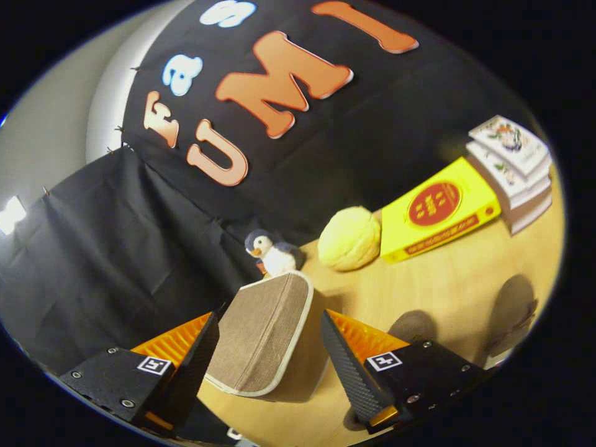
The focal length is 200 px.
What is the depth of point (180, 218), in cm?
105.5
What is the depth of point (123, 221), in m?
0.88
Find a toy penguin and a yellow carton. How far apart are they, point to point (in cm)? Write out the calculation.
Toy penguin: at (281, 256), depth: about 62.6 cm
Yellow carton: at (436, 219), depth: about 28.0 cm
Offset across the image: about 29.1 cm
Depth offset = 62.6 - 28.0 = 34.6 cm
Total distance = sqrt(offset across the image^2 + depth offset^2) = sqrt(29.1^2 + 34.6^2) = 45.2 cm
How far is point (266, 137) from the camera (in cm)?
60.0
